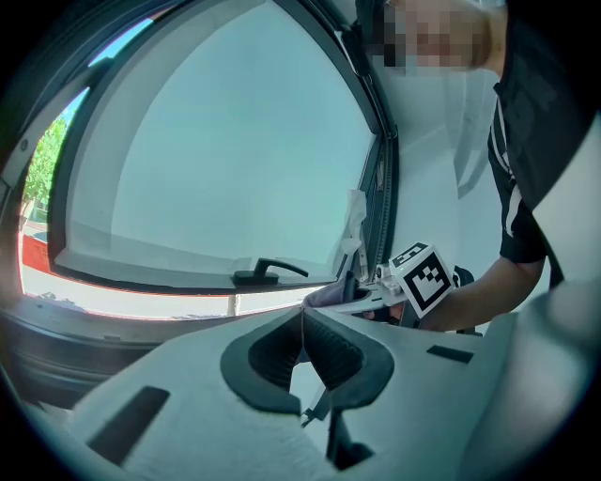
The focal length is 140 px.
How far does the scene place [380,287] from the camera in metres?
0.199

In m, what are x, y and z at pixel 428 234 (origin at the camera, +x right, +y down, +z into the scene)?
(0.479, -0.019, 0.420)

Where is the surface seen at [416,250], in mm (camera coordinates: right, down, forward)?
(163, 15, 165)

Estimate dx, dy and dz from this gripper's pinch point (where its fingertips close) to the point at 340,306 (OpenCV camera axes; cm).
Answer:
(5.0, 4.3, 7.8)

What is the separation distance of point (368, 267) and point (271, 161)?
51.3cm

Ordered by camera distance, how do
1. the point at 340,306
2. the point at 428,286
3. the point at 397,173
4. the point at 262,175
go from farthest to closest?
the point at 397,173
the point at 262,175
the point at 340,306
the point at 428,286

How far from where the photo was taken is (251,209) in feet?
0.953

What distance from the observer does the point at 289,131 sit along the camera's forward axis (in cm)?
29.2

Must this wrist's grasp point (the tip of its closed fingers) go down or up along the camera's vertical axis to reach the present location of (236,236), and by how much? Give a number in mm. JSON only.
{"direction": "up", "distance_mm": 60}

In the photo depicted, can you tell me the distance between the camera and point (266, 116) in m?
0.242

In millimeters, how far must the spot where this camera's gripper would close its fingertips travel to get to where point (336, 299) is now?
115

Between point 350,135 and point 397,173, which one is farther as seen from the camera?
point 397,173

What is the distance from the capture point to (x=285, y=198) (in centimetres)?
34.6

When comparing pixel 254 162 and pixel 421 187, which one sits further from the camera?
pixel 421 187

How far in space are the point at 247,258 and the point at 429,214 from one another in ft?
2.100

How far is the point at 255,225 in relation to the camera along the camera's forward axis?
0.309m

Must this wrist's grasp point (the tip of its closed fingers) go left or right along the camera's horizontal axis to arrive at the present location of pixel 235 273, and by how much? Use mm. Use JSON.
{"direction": "left", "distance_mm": 142}

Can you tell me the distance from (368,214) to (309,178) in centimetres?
33.3

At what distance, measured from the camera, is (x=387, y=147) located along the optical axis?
1.744 ft

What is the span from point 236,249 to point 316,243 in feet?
0.909

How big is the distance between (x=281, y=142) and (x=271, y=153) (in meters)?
0.039

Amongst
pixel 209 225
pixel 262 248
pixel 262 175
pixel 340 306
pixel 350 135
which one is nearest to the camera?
pixel 340 306

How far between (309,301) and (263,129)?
0.346 m

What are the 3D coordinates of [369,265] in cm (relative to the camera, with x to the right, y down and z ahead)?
(28.3, 10.5, 53.6)

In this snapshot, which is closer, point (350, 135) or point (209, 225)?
point (209, 225)

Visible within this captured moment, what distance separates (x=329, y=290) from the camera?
219mm

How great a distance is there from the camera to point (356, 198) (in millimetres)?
542
